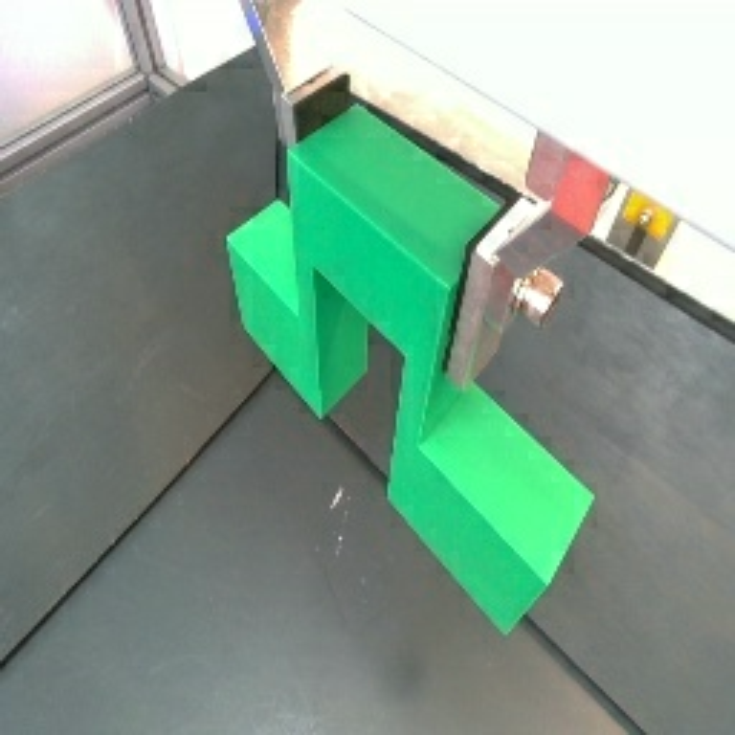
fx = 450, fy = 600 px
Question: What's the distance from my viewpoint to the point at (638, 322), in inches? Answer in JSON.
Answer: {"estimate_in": 12.2}

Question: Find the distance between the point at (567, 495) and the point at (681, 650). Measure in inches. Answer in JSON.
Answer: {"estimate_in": 9.0}

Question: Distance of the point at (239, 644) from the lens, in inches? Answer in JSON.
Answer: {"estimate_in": 13.5}

